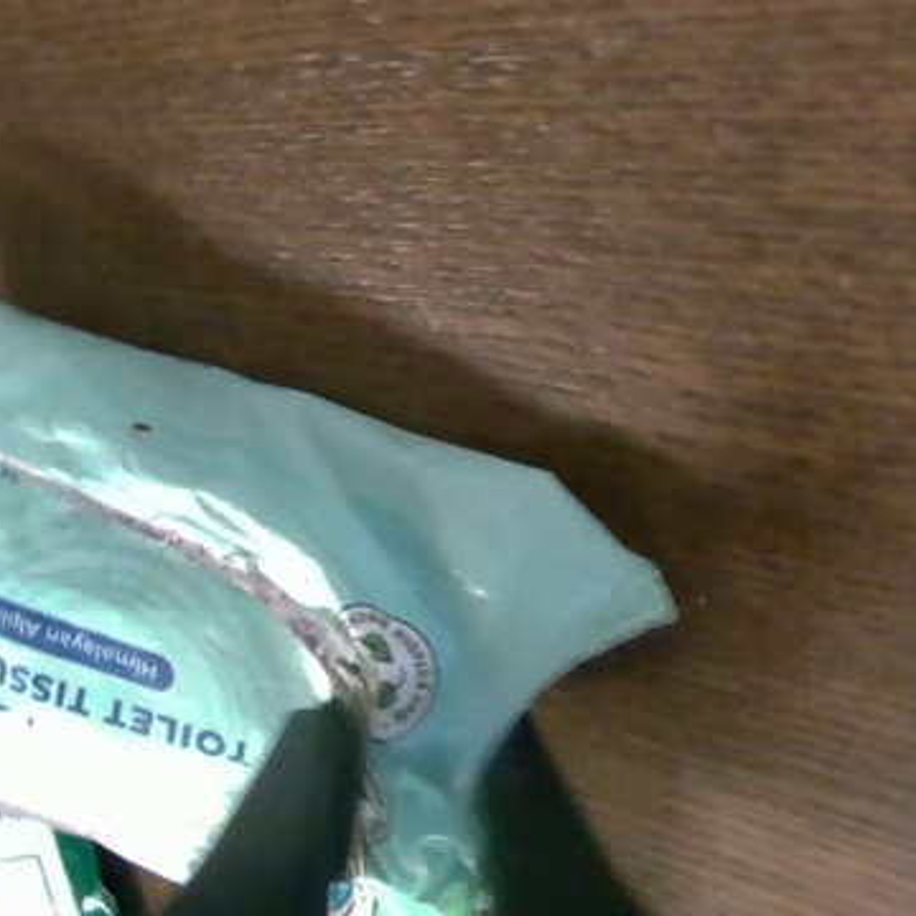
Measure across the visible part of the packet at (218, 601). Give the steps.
Actual size ≈ 6.3 cm
Opposite edges: (134, 857), (289, 389)
Apparent size = √((289 - 134)² + (857 - 389)²) = 493 px
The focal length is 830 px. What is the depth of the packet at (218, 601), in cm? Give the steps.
Distance = focal length · actual size / apparent size = 830 · 6.3 / 493 = 10.6 cm
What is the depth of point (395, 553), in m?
0.09
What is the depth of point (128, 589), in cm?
10.0
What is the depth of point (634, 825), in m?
0.10
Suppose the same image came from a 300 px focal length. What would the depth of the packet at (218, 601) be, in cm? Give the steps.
Distance = focal length · actual size / apparent size = 300 · 6.3 / 493 = 3.8 cm
